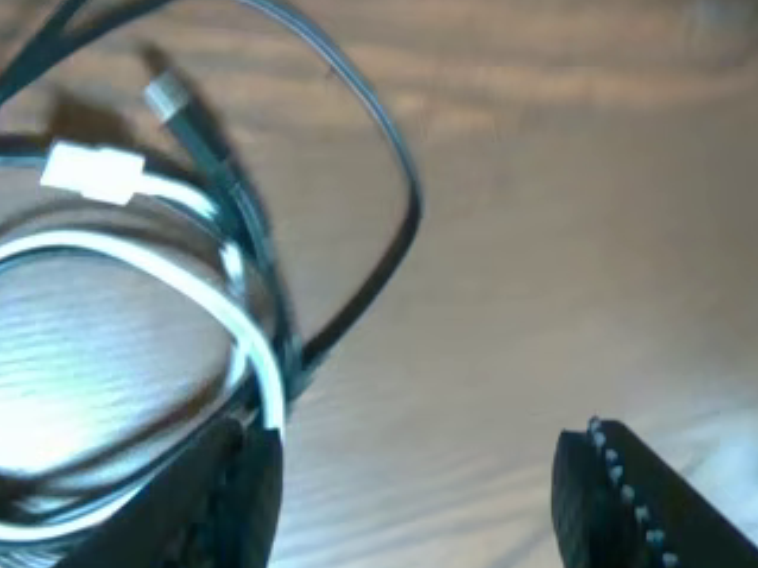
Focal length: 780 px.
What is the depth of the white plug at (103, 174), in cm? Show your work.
True span ≈ 2.7 cm
Edges: (46, 163), (141, 182)
Span in the image = √((141 − 46)² + (182 − 163)²) = 97 px
Depth = focal length × true span ÷ span in the image = 780 × 2.7 ÷ 97 = 21.7 cm
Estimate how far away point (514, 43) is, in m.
0.32
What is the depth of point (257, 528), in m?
0.09
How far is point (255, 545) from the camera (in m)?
0.09
